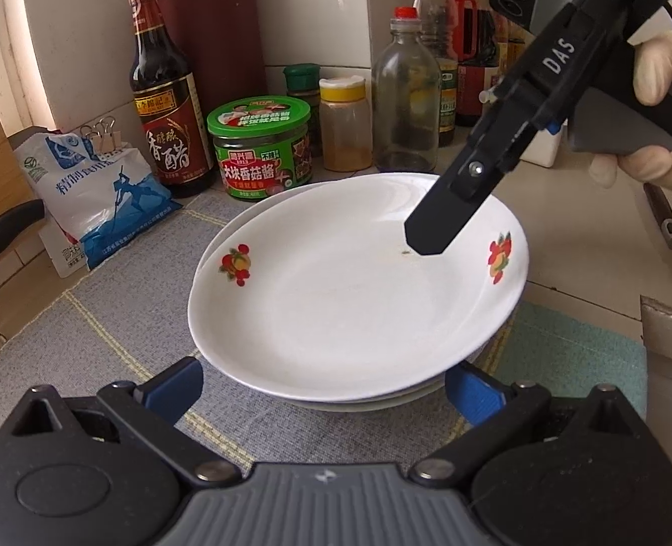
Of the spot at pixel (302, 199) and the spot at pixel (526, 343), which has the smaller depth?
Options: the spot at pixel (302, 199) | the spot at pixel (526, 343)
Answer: the spot at pixel (526, 343)
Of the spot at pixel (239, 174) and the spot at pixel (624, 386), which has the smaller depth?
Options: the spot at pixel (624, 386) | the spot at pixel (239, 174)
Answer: the spot at pixel (624, 386)
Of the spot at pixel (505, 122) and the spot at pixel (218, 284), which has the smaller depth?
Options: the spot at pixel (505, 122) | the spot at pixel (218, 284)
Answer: the spot at pixel (505, 122)
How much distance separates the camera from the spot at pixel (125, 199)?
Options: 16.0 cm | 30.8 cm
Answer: 30.8 cm
